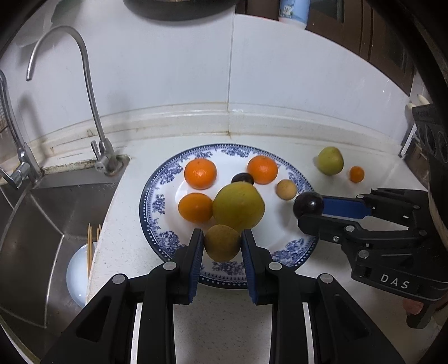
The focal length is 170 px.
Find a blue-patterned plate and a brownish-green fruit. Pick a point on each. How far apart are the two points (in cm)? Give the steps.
Blue-patterned plate: at (157, 204), depth ≈ 18.7 cm
Brownish-green fruit: at (223, 244), depth ≈ 11.0 cm
Difference across the image ≈ 7.7 cm
Depth difference = 18.7 − 11.0 = 7.7 cm
Distance = √(difference across the image² + depth difference²) = √(7.7² + 7.7²) = 10.9 cm
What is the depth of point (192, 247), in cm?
9.5
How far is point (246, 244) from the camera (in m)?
0.101
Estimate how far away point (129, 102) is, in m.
0.271
